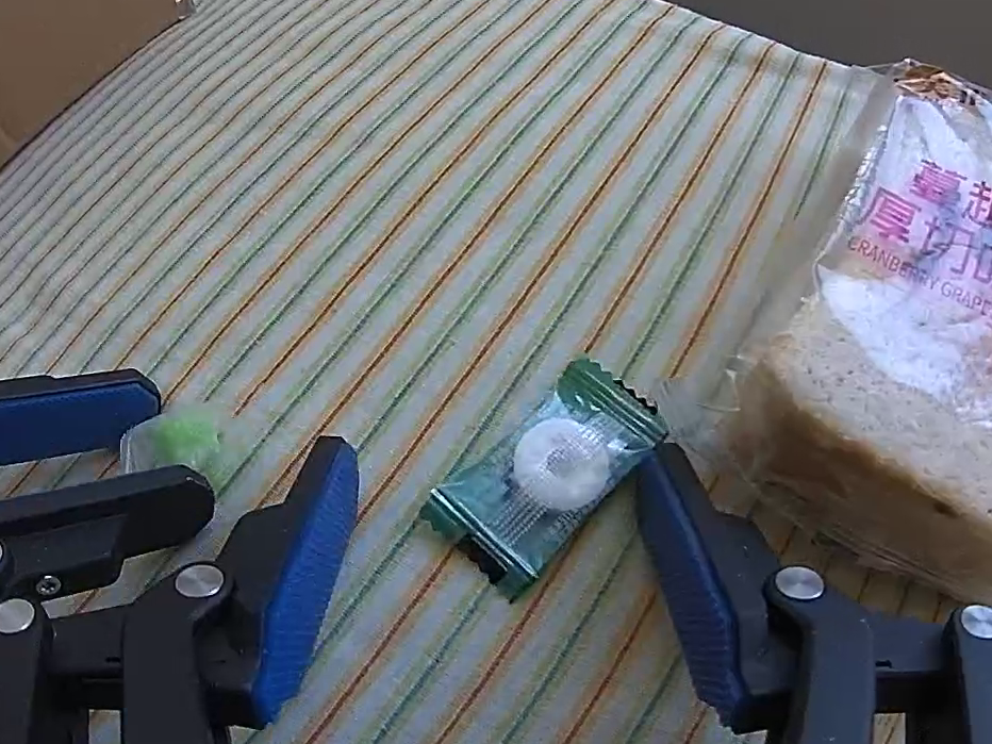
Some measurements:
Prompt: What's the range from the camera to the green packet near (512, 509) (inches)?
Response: 4.5 inches

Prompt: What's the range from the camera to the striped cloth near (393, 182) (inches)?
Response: 6.8 inches

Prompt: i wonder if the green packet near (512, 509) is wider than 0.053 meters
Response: no

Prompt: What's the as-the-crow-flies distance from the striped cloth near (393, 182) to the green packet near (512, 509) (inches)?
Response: 3.7 inches

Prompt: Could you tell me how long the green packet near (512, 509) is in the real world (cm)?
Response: 4.5 centimeters

